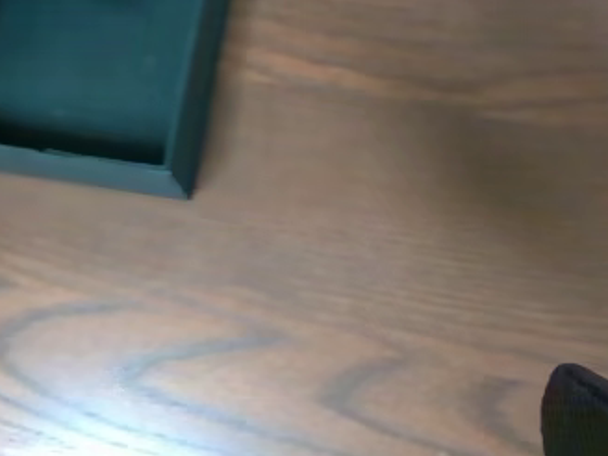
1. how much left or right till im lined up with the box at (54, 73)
left: 147 mm
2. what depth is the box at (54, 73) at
465 mm
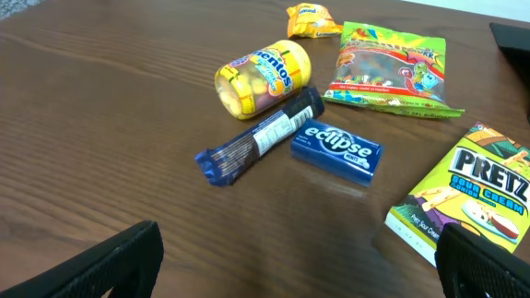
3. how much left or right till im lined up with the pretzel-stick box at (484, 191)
right: 145 mm
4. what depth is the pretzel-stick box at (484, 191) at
229 mm
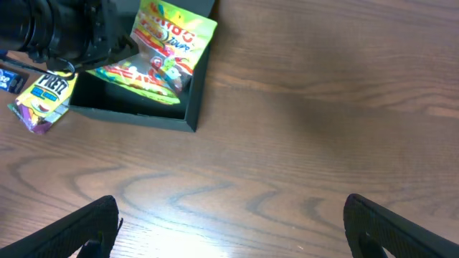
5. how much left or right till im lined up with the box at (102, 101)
left: 247 mm
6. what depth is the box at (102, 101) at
454 mm
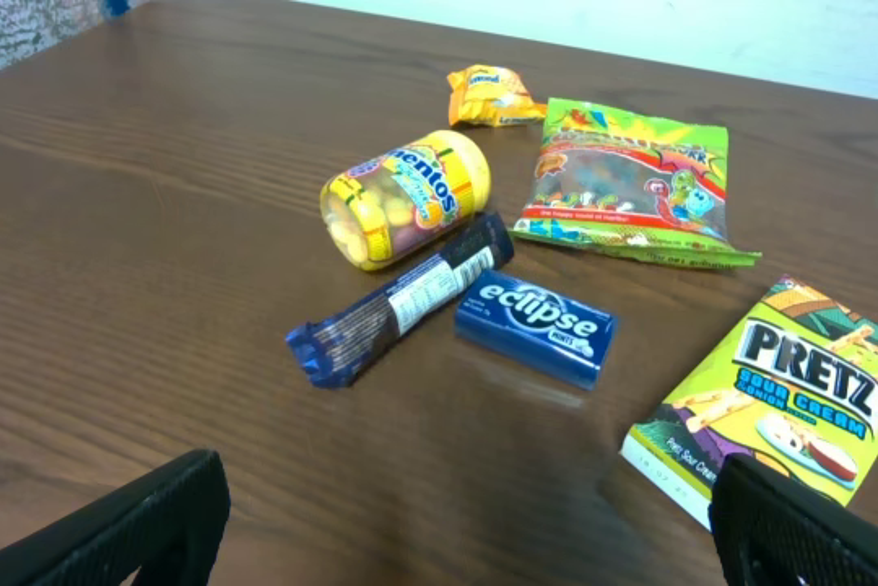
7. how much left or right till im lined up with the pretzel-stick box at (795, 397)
right: 145 mm
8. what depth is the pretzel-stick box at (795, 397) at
229 mm
